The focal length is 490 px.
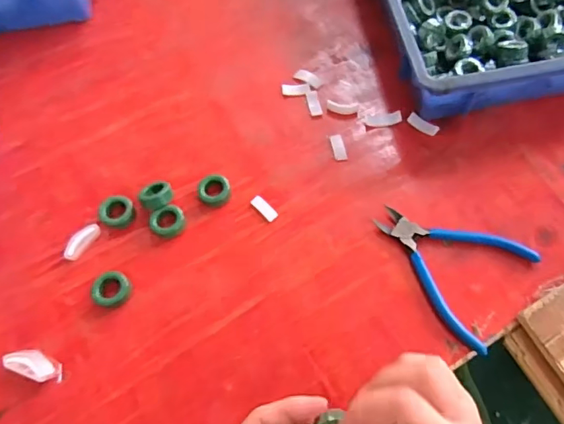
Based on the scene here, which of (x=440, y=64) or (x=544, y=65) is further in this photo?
(x=440, y=64)

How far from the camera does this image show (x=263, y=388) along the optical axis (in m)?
0.418

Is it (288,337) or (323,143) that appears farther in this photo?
(323,143)

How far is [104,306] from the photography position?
1.519 ft

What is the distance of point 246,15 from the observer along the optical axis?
0.579 meters

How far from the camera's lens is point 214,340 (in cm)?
43.8

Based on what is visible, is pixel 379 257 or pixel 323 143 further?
pixel 323 143

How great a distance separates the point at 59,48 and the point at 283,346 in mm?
417

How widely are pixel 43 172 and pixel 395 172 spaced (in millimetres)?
345

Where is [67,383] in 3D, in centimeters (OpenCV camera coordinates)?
(-16.8, 13.7, 44.0)

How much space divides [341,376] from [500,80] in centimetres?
31.0

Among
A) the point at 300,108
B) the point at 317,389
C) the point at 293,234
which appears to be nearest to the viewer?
the point at 317,389

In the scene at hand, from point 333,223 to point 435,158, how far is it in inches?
5.09

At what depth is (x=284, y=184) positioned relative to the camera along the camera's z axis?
496 mm

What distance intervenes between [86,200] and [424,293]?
33.3 cm

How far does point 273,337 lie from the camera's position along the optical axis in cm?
42.8

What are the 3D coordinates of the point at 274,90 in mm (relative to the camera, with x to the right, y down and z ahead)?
(-4, -134, 545)

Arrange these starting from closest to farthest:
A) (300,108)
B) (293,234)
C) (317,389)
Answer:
(317,389)
(293,234)
(300,108)

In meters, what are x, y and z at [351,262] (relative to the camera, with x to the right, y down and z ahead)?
(0.067, 0.045, 0.450)

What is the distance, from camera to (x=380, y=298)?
43.5 centimetres

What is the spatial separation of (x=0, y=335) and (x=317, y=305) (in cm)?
26.6

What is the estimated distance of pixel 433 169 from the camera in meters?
0.484

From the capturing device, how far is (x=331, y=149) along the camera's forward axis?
1.672 ft
